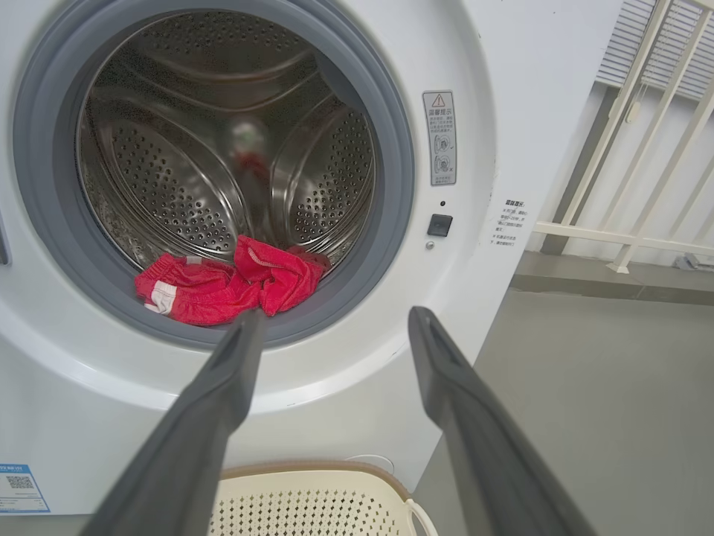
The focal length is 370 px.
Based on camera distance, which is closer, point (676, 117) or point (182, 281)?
point (182, 281)

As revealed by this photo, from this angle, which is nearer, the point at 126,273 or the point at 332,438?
the point at 126,273

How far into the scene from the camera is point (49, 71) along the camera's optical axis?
0.222 metres

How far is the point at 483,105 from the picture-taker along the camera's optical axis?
0.980 feet

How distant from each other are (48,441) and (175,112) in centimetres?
47.6

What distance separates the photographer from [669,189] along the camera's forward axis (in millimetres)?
1335

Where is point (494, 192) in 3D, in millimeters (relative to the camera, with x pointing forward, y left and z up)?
(332, -124, 68)

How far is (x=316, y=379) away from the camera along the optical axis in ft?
1.359

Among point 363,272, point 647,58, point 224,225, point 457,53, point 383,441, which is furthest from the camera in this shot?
point 647,58

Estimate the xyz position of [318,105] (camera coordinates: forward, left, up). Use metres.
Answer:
(0.576, 0.061, 0.262)

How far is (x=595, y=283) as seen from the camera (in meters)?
1.370

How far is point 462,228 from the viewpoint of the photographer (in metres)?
0.360

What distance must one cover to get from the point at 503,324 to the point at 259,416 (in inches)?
33.71

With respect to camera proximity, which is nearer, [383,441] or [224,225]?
[383,441]

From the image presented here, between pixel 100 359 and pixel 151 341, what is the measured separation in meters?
0.053

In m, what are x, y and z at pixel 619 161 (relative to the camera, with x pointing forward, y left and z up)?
(1.276, -0.910, 0.370)

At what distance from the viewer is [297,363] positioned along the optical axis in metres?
0.400

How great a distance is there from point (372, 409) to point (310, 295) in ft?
0.516

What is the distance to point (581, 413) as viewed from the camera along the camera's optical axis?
2.678 ft

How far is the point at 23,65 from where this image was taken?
21.9 cm

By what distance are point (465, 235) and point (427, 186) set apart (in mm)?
66

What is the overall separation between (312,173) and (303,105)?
11.3 centimetres

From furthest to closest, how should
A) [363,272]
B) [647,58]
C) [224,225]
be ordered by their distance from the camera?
1. [647,58]
2. [224,225]
3. [363,272]
